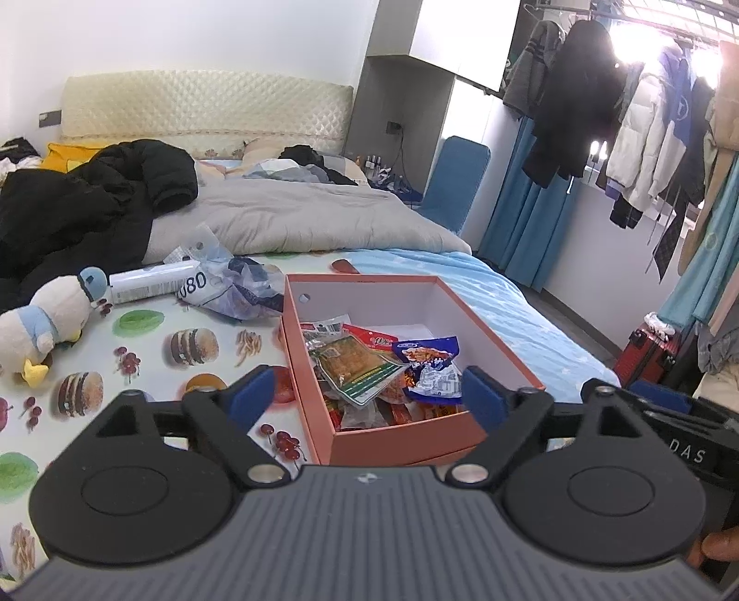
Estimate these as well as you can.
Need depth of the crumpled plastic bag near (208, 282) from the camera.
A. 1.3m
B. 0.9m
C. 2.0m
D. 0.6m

D.

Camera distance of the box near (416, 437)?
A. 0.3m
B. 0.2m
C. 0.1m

A.

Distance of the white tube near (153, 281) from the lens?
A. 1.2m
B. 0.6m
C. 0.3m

B.

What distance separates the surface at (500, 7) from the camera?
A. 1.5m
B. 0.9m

A.

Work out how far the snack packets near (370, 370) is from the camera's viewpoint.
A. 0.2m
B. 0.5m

B.

